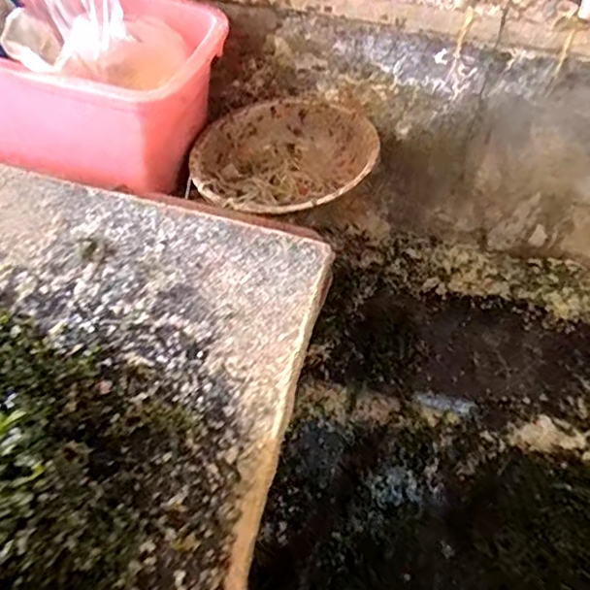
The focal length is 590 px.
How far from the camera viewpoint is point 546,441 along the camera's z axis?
0.598 metres

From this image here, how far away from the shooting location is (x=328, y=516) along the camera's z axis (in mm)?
567

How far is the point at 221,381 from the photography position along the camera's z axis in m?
0.419

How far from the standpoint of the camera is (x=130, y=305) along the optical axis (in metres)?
0.448

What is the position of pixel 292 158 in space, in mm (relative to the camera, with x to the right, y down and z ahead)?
(-3, -167, 720)

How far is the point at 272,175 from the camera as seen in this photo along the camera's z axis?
66.7 centimetres

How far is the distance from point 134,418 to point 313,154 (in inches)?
16.85

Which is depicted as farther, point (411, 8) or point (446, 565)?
point (411, 8)

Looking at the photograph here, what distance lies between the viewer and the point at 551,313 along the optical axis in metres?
0.744

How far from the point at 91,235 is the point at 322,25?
1.127ft

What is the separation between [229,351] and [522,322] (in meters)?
0.444

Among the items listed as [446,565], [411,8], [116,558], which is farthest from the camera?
[411,8]

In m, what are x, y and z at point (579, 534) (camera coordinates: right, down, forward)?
(0.234, 0.197, 0.485)

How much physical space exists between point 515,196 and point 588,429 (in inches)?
10.86

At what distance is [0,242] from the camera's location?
18.78 inches

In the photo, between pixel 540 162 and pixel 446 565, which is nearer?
pixel 446 565

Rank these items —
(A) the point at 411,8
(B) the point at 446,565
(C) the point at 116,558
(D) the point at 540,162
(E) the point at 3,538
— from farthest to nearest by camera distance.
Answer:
(D) the point at 540,162, (A) the point at 411,8, (B) the point at 446,565, (C) the point at 116,558, (E) the point at 3,538

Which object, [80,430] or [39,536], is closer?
[39,536]

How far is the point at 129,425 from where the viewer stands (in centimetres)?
40.3

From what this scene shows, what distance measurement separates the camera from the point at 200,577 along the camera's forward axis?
0.360 meters

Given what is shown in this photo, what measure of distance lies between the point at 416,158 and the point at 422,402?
0.968 feet

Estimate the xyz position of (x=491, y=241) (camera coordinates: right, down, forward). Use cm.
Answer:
(25.4, -7.0, 76.1)

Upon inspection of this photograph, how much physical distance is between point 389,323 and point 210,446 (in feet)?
1.229
